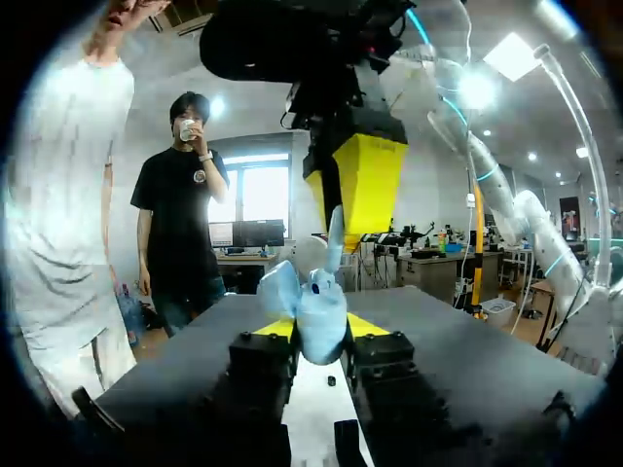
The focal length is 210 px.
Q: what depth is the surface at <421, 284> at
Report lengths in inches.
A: around 56 in
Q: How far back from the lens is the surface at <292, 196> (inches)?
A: around 111 in
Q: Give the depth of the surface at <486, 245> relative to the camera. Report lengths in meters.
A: around 1.62 m
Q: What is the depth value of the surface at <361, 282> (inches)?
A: around 99 in
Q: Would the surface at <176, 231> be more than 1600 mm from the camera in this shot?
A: nope
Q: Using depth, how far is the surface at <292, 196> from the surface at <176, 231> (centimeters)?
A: around 223 cm
